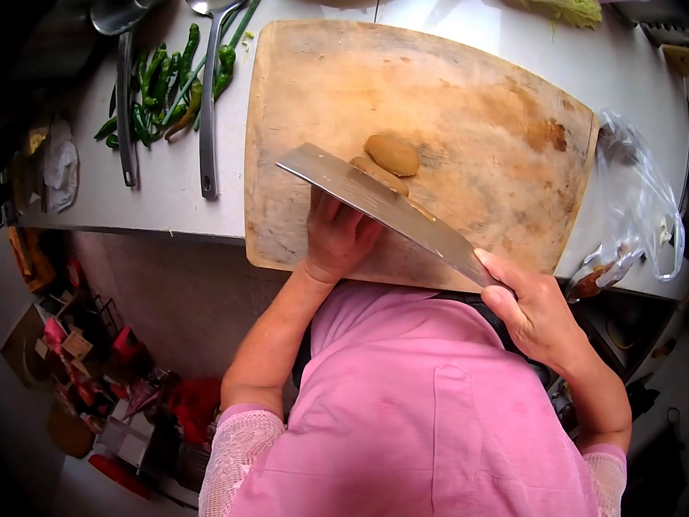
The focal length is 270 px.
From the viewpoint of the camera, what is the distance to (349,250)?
0.828ft

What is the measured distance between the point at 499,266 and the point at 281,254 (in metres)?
0.25

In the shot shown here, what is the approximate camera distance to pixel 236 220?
0.34 m

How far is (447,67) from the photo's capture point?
0.21 metres

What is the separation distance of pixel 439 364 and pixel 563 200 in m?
0.29

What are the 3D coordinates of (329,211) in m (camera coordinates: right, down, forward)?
(-0.013, -0.042, 0.235)

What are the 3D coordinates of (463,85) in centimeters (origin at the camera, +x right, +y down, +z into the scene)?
(12.4, -18.9, 22.1)

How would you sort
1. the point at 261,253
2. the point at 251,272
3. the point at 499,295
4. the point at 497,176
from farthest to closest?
the point at 251,272
the point at 261,253
the point at 497,176
the point at 499,295

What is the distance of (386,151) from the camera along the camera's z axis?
25.6 cm

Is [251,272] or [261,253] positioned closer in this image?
[261,253]

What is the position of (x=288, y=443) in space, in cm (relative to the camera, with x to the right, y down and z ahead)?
(-4.5, 13.8, 16.2)

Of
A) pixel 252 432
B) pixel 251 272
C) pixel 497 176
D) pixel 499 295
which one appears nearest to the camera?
pixel 499 295

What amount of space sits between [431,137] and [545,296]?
0.637 ft

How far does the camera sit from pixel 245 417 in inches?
8.65

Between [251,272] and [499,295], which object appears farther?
[251,272]

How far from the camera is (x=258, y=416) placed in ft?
0.72

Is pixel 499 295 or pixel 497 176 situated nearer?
pixel 499 295

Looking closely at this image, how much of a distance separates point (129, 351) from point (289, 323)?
2.13m

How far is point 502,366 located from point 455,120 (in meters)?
0.26

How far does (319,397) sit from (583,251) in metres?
0.49

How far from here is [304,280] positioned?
0.957 feet

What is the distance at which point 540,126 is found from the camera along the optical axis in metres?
0.23

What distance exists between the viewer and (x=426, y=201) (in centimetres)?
28.6
